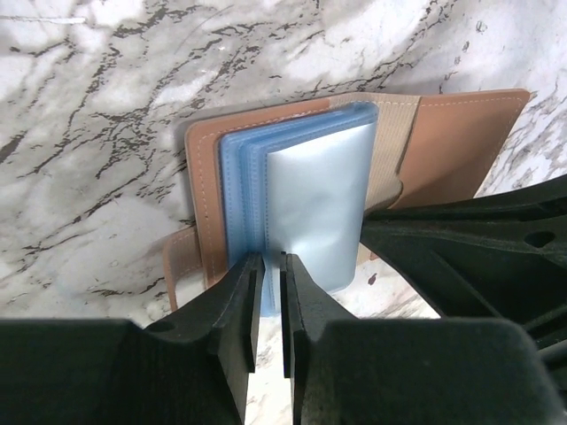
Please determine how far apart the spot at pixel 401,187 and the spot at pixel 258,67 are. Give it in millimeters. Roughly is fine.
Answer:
103 millimeters
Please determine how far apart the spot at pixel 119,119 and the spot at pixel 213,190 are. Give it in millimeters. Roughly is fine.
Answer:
39 millimeters
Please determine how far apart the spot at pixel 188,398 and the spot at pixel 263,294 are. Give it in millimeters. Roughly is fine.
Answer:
107 millimeters
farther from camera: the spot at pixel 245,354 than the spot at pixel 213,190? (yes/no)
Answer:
No
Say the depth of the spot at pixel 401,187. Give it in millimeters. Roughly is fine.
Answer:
185 millimeters
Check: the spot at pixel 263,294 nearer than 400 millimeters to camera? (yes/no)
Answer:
Yes
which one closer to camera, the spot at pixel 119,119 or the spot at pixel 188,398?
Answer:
The spot at pixel 188,398
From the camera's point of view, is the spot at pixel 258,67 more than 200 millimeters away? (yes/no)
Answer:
No
